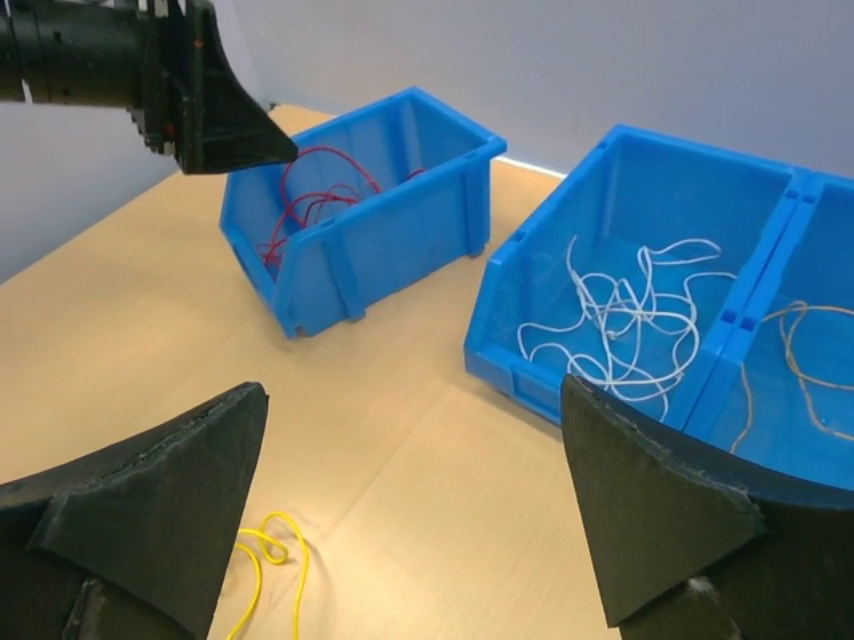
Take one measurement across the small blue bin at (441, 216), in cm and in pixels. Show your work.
Physical size ≈ 24.7 cm
Edge pixels: (246, 271), (497, 136)
Apparent size = √((497 - 246)² + (271 - 136)²) = 285 px
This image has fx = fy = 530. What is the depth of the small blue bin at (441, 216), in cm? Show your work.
Depth = focal length · physical size / apparent size = 530 · 24.7 / 285 = 45.9 cm
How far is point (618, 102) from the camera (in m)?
0.504
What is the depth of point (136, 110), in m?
0.321
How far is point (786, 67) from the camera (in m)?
0.407
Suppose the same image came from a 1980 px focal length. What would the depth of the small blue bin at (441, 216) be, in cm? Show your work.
Depth = focal length · physical size / apparent size = 1980 · 24.7 / 285 = 171.6 cm
